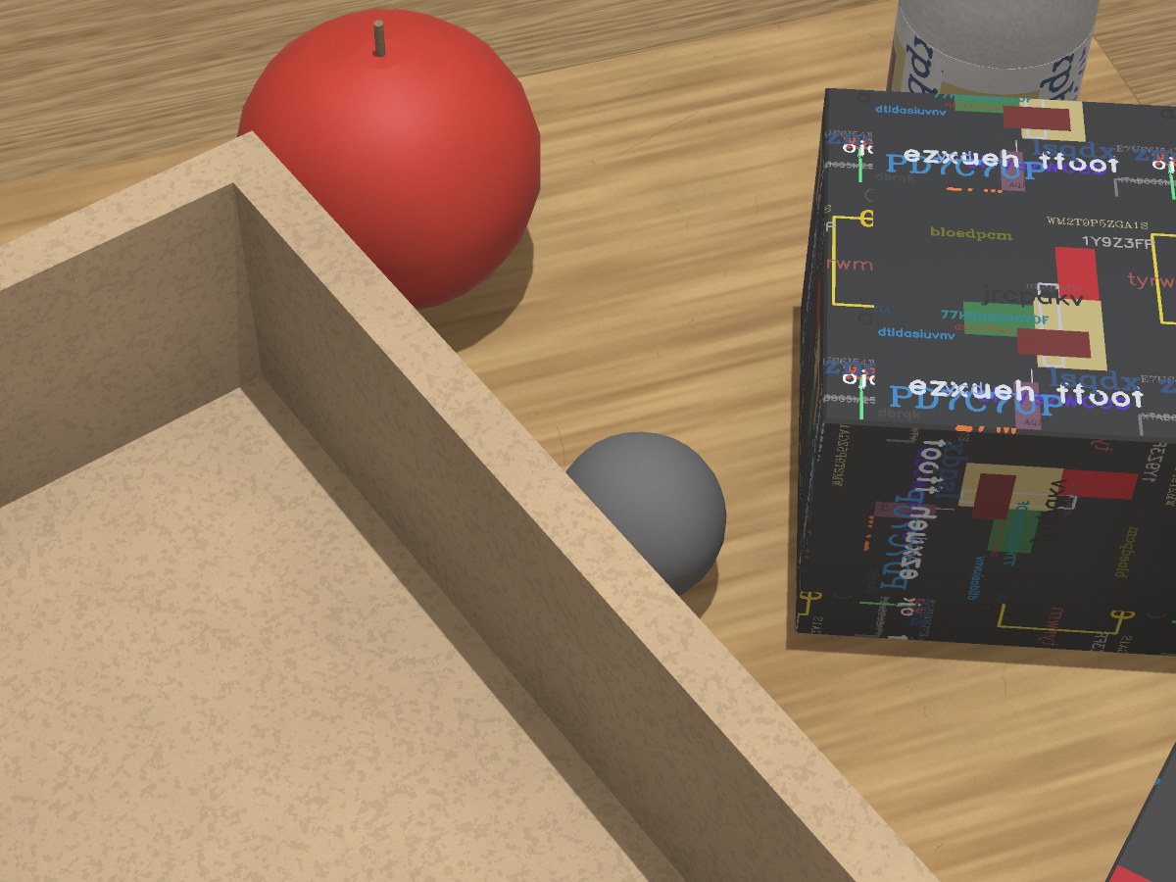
**What is the Euclidean distance between the ball at (657, 502) and the spot at pixel (237, 28)? I need it in millimeters.**
1448 mm

**How far off is the ball at (657, 502) from whoever took this picture? I need it in millimeters.**
562 mm

**What's the range from the camera to the spot at pixel (823, 699)? I need it in millimeters.**
574 mm

